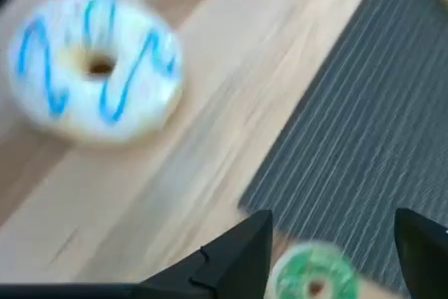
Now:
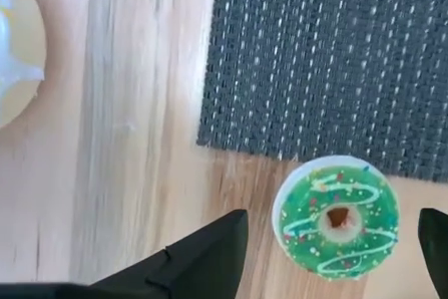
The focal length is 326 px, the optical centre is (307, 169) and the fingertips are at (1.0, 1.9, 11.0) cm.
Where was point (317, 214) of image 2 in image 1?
[305, 279]
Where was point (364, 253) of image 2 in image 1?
out of view
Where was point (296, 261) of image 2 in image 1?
out of view
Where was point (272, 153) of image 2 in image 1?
[283, 229]
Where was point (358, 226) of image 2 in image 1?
[328, 298]
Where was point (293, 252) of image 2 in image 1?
out of view
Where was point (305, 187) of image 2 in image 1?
[306, 255]
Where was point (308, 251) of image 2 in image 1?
out of view
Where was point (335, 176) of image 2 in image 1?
[327, 253]
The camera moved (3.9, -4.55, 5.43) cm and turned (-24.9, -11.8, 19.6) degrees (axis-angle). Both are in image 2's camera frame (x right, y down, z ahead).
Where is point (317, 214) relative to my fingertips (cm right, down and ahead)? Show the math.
In image 1: (305, 279)
Lens distortion: small
Corrected for the turn = (305, 279) rotated by (24.9, 11.8, -19.6) degrees = (384, 119)
Disparity in y = 119 - 214 = -95 px
Pixels from centre = 119 - 169 = -50 px
Depth = (focal length · move down - pixels from centre · move ahead) / disparity = (326 · (-4.55) - (-50) · 5.43) / (-95) = (-1483.3 - (-271.5)) / (-95) = -1211.8 / (-95) = 12.8 cm
Right of the camera = (x - centre x) · depth / focal length = (317 - 307) · 12.8 / 326 = 0.4 cm
Down from the camera = (y - centre y) · depth / focal length = (214 - 169) · 12.8 / 326 = 1.8 cm
From the fingertips = (right, down, depth) - fingertips = (0.4, 1.8, 12.8) - (1.0, 1.9, 11.0) = (-0.6, -0.1, 1.8) cm
Would closing now pinch that exact spot? no
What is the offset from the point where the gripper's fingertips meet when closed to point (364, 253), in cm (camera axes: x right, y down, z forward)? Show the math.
In image 1: out of view, so can't triangulate
Depth by eye ≈ 12.3 cm
Right of the camera = (x - centre x) · depth / focal length = (364 - 307) · 12.3 / 326 = 2.2 cm
Down from the camera = (y - centre y) · depth / focal length = (253 - 169) · 12.3 / 326 = 3.2 cm
From the fingertips = (right, down, depth) - fingertips = (2.2, 3.2, 12.3) - (1.0, 1.9, 11.0) = (1.2, 1.3, 1.3) cm
Would closing now pinch that exact spot? maybe
